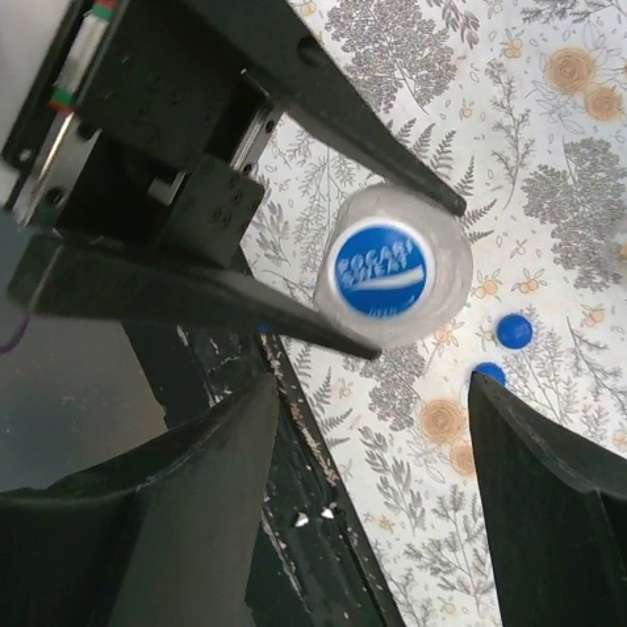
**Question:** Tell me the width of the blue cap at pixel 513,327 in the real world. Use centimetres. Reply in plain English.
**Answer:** About 2.9 cm across.

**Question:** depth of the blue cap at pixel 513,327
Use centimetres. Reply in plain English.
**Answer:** I'd say 44.7 cm.

